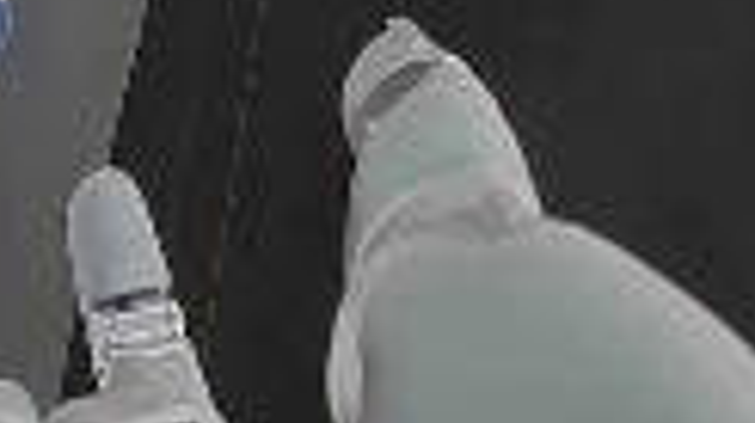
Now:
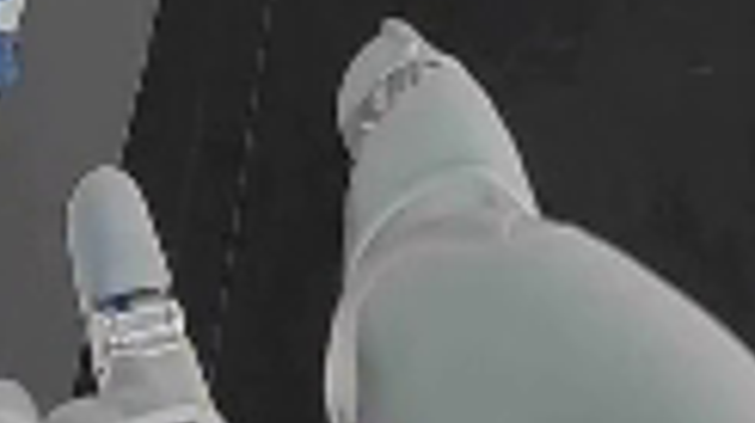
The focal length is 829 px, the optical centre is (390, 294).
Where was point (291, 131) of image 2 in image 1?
[286, 117]
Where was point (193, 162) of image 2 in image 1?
[186, 146]
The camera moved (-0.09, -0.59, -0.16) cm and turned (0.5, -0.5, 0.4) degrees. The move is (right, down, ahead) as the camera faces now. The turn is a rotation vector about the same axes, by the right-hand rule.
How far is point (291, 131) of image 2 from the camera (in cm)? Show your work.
In image 1: (286, 117)
Lens distortion: too large to triangulate
Estimated depth ≈ 103.3 cm
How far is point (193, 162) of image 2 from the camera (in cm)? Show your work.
In image 1: (186, 146)
Lens distortion: too large to triangulate
Estimated depth ≈ 99.2 cm
